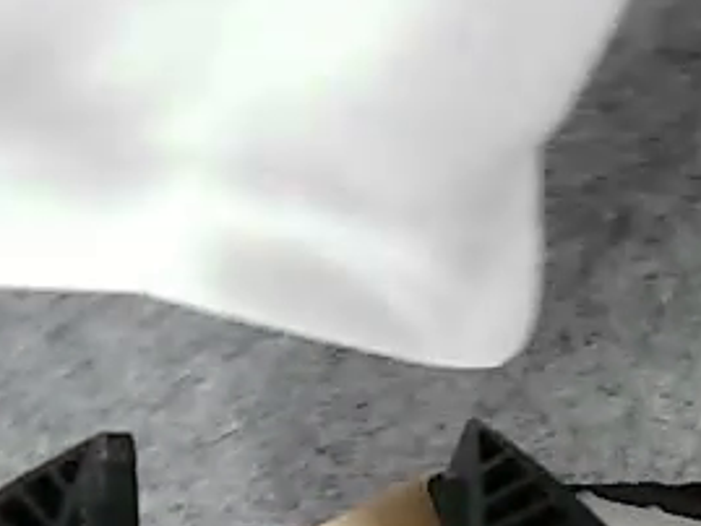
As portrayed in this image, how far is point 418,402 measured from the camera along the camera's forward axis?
0.19m

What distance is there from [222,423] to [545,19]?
0.251 feet

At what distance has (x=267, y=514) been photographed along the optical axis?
0.20m

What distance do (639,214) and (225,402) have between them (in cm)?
6.5

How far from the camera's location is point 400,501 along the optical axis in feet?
0.67

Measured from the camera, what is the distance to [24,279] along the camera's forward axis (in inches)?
5.90

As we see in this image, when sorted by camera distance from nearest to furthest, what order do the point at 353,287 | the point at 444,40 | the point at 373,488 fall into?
1. the point at 444,40
2. the point at 353,287
3. the point at 373,488

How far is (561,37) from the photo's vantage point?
0.479 feet

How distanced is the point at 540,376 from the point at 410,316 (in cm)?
2.9

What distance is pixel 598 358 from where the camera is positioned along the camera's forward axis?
189 millimetres

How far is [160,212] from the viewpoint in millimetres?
149

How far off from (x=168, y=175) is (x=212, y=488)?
0.208ft

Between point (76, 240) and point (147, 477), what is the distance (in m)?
0.05

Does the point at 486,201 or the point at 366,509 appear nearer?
the point at 486,201

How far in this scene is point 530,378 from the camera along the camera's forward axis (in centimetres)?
18.8

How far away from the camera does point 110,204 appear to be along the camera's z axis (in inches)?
5.75

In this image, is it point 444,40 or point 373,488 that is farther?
point 373,488

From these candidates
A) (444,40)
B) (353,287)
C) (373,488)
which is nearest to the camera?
(444,40)

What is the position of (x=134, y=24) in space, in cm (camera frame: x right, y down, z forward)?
(-2.4, -2.7, 13.1)

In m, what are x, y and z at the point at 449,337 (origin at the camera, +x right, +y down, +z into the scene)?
(0.014, 0.011, 0.175)

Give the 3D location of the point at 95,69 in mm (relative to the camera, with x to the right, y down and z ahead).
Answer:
(-29, -22, 133)

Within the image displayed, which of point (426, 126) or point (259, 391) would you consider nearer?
point (426, 126)

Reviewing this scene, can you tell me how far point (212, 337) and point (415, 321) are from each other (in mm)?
29
